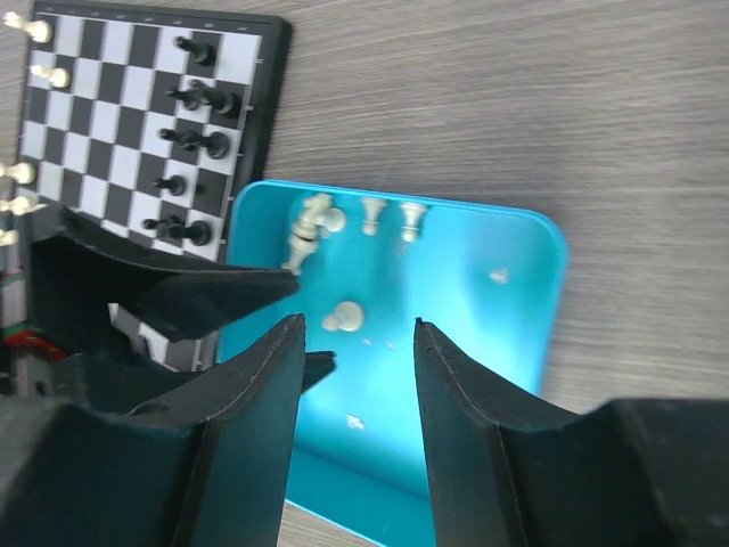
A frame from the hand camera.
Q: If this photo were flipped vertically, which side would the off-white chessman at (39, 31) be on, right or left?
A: left
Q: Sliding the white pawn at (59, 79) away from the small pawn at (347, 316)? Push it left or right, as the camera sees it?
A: left
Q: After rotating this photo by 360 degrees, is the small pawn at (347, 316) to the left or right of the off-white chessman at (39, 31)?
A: right
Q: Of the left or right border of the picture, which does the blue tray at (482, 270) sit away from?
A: left
